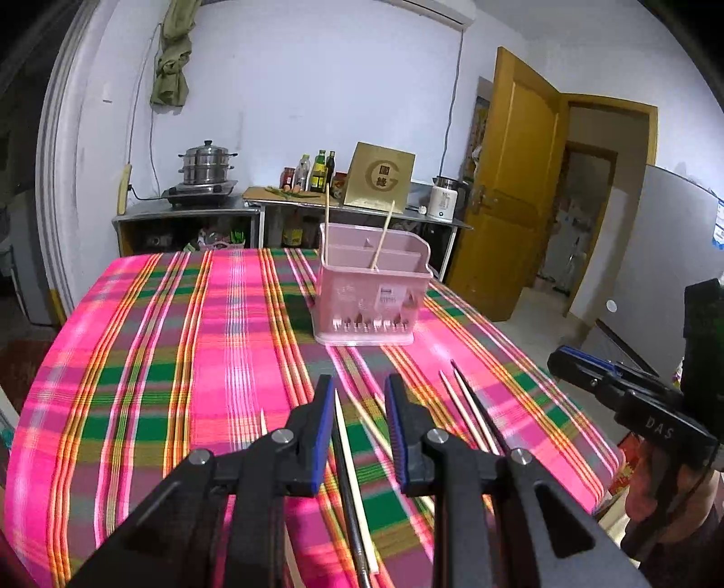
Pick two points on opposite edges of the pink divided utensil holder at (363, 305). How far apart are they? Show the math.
Real size ≈ 14.4 cm
Edges: (316, 282), (425, 293)
Size in pixels = √((425 − 316)² + (293 − 282)²) = 110 px
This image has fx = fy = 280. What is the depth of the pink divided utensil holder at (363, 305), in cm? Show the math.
Distance from the camera = focal length × real size / size in pixels = 280 × 14.4 / 110 = 36.7 cm
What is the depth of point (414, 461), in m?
0.069
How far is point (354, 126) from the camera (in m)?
1.389
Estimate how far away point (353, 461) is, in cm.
22.7
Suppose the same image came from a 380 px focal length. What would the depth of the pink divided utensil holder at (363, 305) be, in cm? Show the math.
Distance from the camera = focal length × real size / size in pixels = 380 × 14.4 / 110 = 49.7 cm
